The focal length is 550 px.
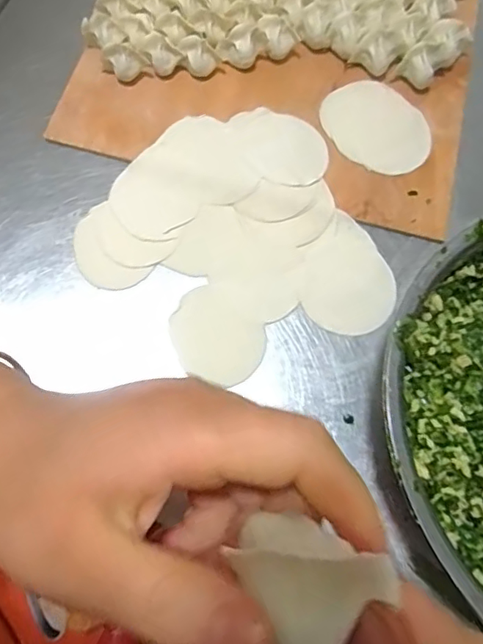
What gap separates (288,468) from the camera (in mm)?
178

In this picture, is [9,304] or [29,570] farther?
[9,304]

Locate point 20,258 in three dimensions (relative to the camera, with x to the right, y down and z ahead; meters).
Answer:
(-0.186, -0.055, 0.442)

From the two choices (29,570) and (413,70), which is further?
(413,70)

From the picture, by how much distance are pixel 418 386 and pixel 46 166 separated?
34.6cm

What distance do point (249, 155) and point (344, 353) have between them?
0.590ft

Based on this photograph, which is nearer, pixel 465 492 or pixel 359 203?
pixel 465 492

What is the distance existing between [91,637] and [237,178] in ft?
1.09

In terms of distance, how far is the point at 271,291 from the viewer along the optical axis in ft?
1.49

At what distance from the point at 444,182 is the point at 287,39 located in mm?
187

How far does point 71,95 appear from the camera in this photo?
1.566 ft

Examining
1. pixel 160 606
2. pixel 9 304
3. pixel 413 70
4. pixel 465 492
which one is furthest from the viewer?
pixel 413 70

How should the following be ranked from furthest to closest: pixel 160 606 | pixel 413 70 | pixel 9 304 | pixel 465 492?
1. pixel 413 70
2. pixel 9 304
3. pixel 465 492
4. pixel 160 606

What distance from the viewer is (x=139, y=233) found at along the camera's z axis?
449 millimetres

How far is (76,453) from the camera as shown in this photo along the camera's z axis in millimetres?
172

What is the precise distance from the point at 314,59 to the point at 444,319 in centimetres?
26.7

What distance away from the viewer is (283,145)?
467mm

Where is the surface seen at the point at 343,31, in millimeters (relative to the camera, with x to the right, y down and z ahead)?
(93, -268, 480)

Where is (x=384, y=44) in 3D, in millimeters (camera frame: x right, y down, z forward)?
(127, -250, 475)

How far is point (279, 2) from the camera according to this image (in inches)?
18.87

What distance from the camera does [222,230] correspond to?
45.5 cm

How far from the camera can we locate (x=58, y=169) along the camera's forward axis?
462mm

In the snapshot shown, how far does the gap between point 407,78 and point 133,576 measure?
18.87 inches
